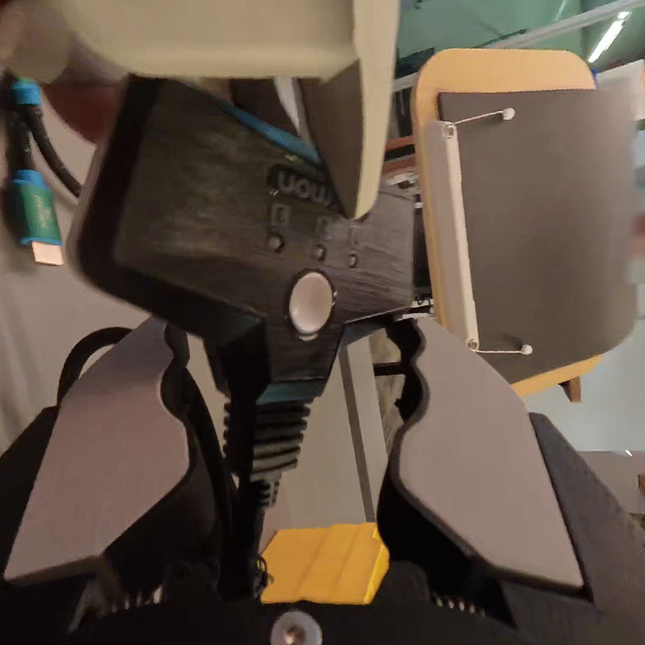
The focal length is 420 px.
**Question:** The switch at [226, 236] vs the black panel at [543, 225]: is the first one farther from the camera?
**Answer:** No

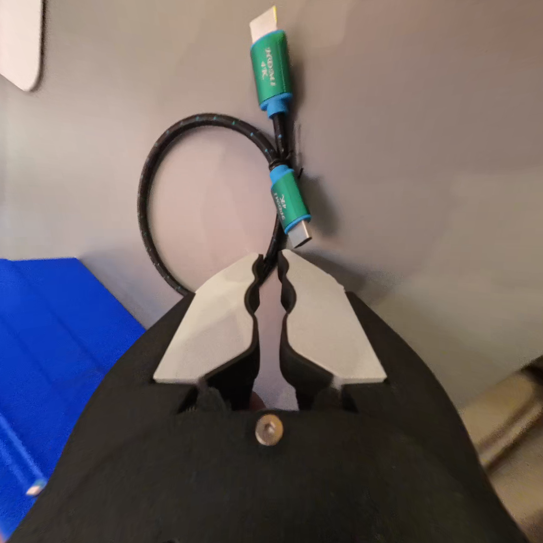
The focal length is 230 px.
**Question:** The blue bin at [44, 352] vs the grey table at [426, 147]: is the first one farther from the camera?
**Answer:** Yes

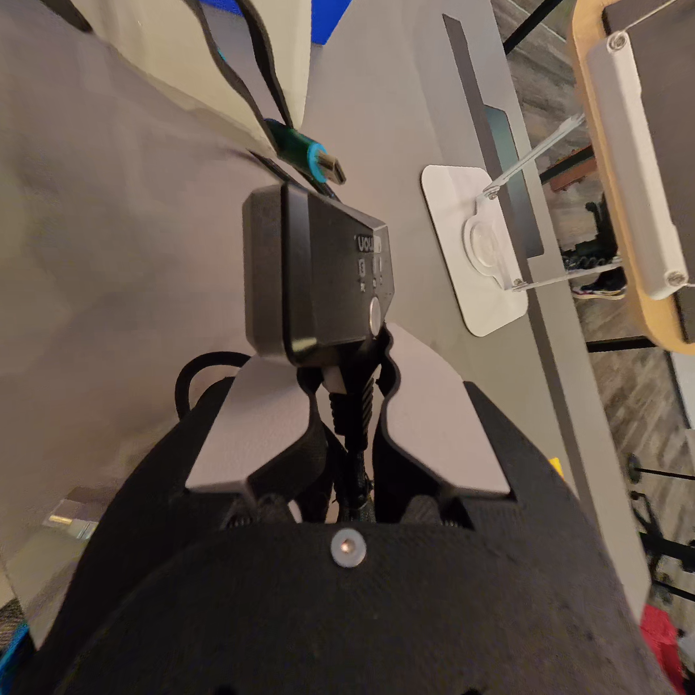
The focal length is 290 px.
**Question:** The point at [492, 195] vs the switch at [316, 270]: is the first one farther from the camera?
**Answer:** Yes

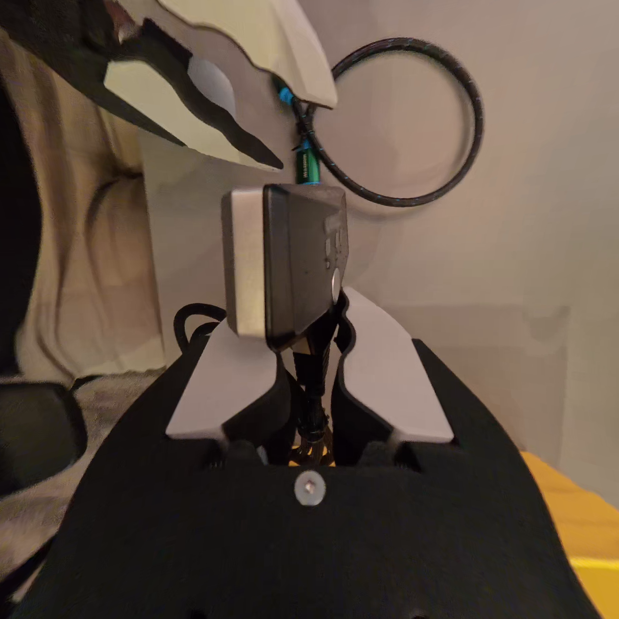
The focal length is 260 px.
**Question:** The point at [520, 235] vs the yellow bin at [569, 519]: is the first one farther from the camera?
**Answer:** Yes

